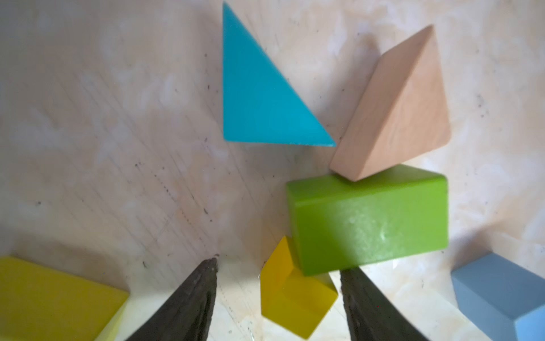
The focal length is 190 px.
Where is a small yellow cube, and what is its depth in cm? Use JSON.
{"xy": [294, 295], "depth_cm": 7.8}
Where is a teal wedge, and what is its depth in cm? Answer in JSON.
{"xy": [260, 97], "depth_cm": 6.1}
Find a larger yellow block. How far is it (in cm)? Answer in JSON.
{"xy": [50, 295], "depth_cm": 8.3}
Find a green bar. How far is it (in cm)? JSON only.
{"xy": [369, 218], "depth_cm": 7.1}
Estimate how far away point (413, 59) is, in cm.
6.6
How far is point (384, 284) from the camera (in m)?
0.11
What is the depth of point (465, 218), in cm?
11.0
